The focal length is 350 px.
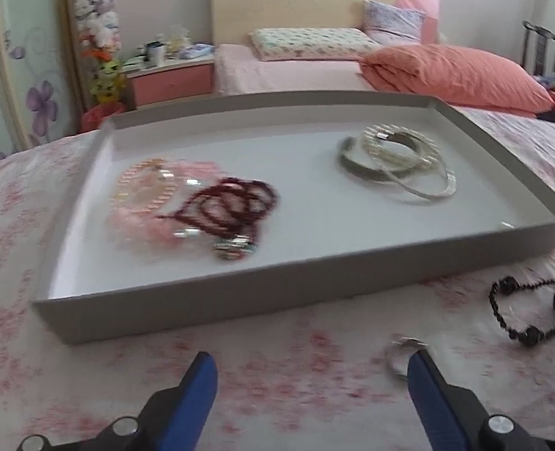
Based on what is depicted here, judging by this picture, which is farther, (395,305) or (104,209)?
(104,209)

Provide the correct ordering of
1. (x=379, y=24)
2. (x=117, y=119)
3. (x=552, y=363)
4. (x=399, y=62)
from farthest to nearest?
1. (x=379, y=24)
2. (x=399, y=62)
3. (x=117, y=119)
4. (x=552, y=363)

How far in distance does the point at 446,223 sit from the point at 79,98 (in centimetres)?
228.0

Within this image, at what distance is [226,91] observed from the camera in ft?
4.405

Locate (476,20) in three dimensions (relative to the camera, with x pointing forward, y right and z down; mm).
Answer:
(2017, 1467, -1679)

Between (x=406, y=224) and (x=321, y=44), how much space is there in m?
1.673

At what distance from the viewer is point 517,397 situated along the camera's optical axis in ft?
0.386

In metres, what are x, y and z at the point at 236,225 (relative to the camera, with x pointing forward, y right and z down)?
(0.197, -0.023, 0.000)

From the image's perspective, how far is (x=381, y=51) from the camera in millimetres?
1275

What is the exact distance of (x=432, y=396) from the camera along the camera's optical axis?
0.082 meters

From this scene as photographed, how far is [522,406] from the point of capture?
0.114m

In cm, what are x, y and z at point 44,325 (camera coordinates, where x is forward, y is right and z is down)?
(15.2, -13.0, 4.9)

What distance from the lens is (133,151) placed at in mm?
282

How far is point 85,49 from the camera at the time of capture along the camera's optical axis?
1.553 m

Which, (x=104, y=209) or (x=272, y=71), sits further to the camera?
(x=272, y=71)

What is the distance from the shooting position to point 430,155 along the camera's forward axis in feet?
0.891

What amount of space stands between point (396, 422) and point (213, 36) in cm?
213.8

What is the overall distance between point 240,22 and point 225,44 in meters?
0.158

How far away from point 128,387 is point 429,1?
101.70 inches

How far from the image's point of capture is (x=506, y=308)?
15.8 cm

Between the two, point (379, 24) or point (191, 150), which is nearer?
point (191, 150)

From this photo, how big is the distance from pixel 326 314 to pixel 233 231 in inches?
2.85

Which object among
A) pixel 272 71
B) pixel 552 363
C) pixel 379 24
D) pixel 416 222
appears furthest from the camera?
pixel 379 24
